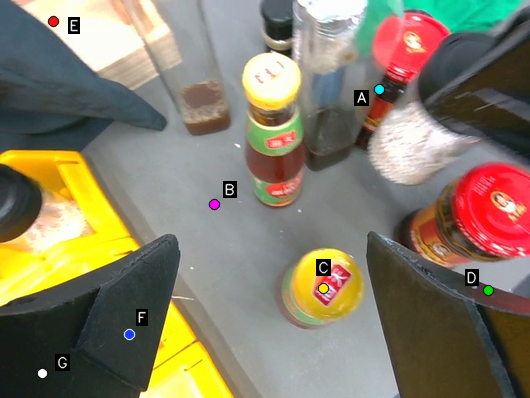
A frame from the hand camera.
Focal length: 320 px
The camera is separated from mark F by 3.9 inches.
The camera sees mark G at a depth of 2.5 inches.
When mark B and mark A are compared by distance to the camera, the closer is mark A.
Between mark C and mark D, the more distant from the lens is mark C.
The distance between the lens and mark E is 17.7 inches.
